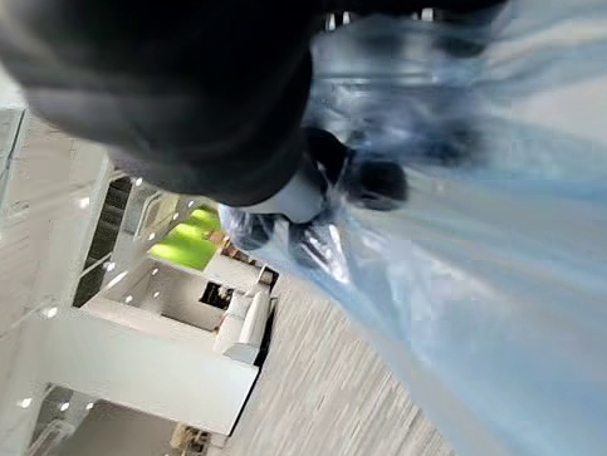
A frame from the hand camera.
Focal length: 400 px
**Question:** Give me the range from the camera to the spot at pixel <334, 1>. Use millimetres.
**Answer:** approximately 68 mm

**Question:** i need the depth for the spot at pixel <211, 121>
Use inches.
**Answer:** approximately 2.2 in

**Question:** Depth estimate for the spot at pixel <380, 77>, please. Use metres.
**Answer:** approximately 0.115 m

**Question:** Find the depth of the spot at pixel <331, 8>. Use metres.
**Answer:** approximately 0.068 m

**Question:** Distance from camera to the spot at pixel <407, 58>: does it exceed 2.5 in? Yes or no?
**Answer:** yes

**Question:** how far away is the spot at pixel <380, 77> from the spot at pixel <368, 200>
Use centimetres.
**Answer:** approximately 4.0 cm

